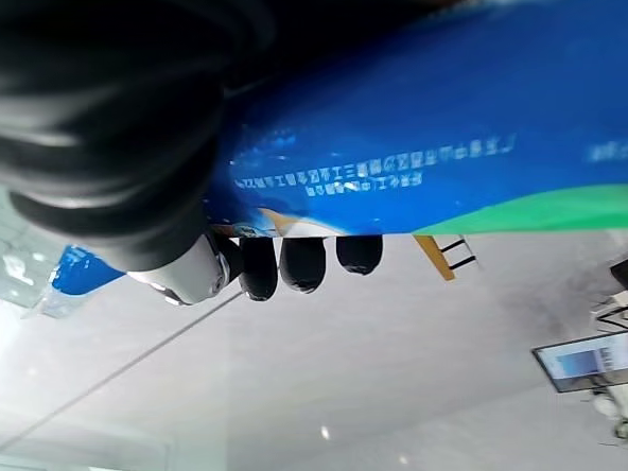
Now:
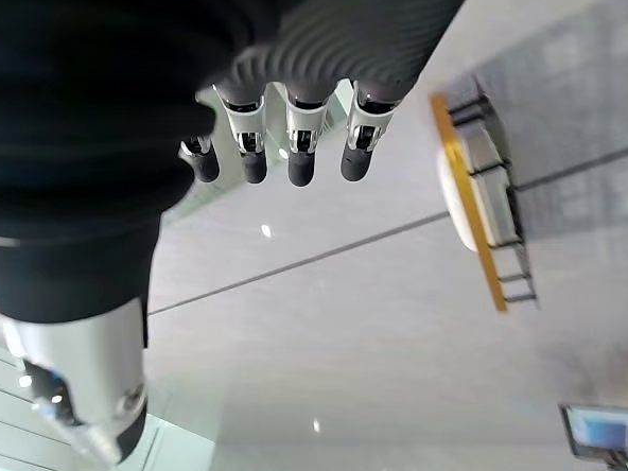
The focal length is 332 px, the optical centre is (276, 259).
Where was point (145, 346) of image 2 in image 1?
moved
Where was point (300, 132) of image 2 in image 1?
moved
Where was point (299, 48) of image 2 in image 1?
moved
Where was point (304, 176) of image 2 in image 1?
moved
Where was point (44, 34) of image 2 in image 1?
on the gripper
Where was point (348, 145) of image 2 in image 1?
moved
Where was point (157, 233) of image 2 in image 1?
on the gripper
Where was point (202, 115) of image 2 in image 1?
on the gripper
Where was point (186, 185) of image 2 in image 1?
on the gripper
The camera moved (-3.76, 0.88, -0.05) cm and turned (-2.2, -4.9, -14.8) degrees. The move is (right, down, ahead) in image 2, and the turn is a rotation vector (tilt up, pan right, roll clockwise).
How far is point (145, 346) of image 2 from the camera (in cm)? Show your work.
Match in image 1: it moved, so can't triangulate
Depth ≈ 10.1 cm
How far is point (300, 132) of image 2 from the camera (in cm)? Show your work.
Match in image 1: it moved, so can't triangulate
Depth ≈ 16.7 cm
